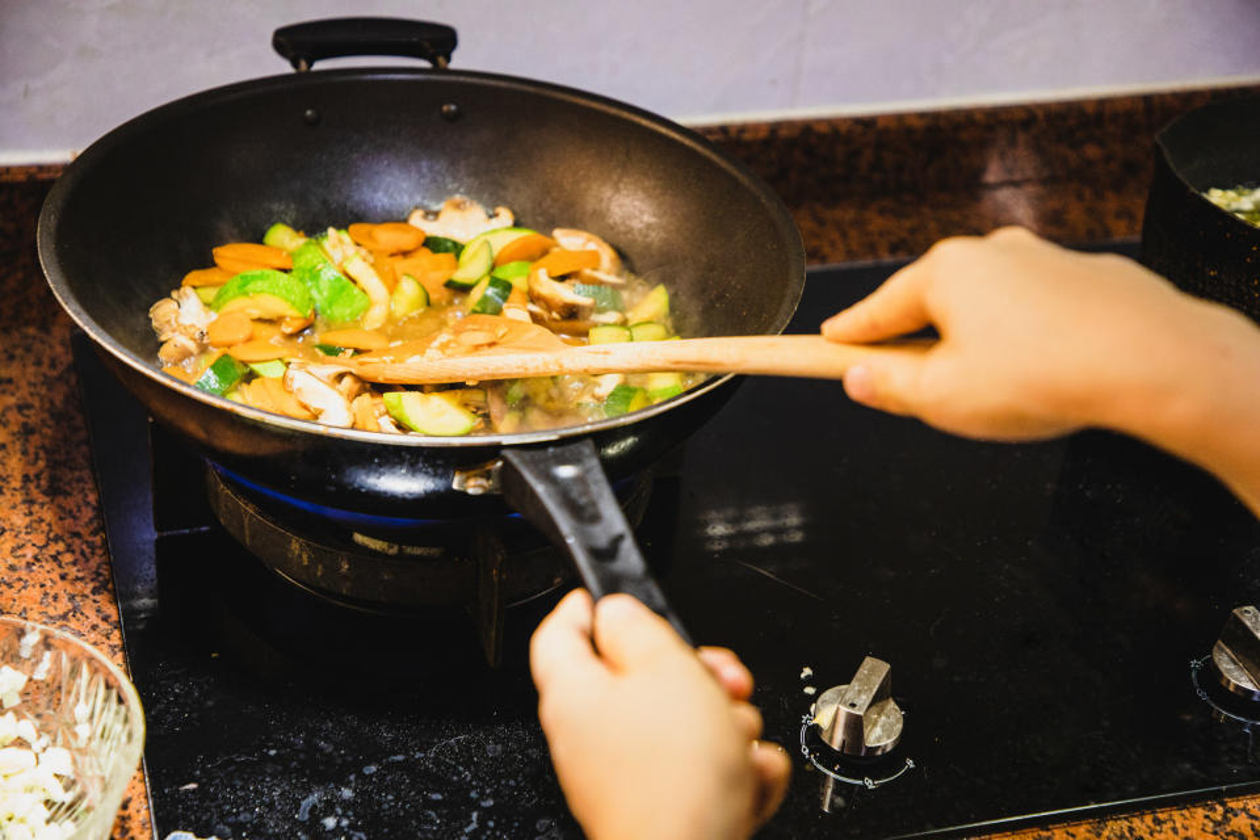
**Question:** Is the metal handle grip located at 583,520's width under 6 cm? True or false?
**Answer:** True

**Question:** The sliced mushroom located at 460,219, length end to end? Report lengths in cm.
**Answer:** 5.2

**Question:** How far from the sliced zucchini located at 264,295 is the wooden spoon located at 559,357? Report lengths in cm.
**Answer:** 18.6

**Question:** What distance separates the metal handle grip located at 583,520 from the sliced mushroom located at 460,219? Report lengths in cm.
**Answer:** 30.2

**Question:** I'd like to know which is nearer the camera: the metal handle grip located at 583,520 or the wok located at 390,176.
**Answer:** metal handle grip

